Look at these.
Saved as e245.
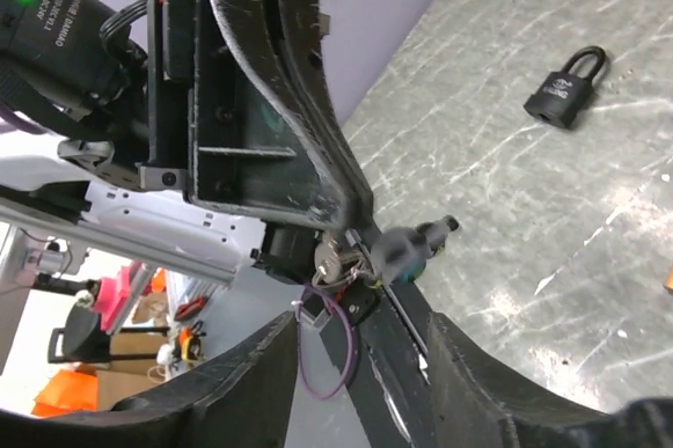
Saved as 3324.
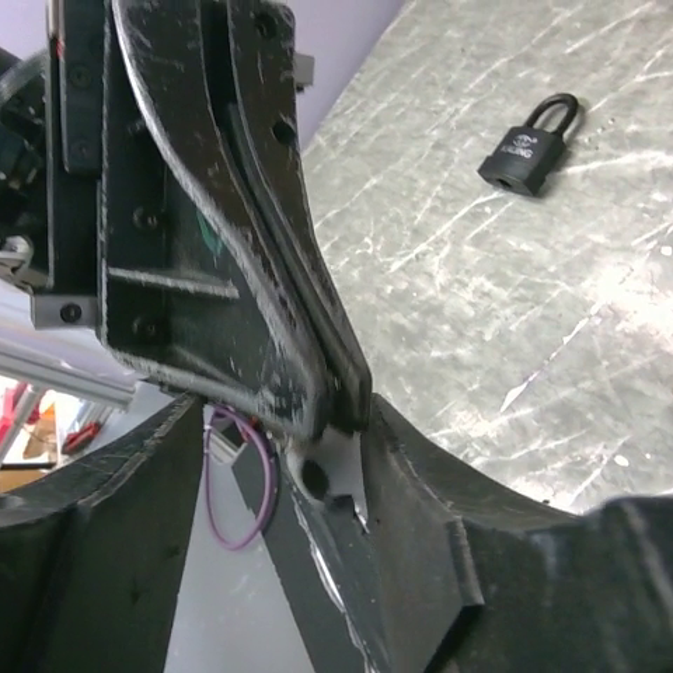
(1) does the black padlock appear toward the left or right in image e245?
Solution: right
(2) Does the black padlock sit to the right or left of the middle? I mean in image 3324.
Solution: right
